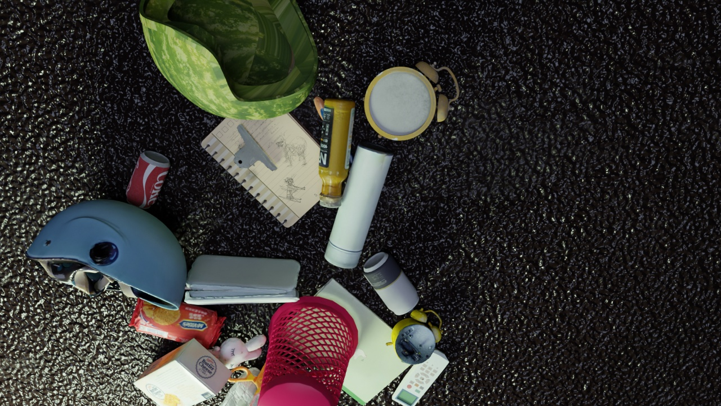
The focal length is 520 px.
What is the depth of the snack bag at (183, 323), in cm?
101.7
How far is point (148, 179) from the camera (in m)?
0.909
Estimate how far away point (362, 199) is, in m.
0.908
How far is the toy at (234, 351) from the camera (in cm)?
102.6
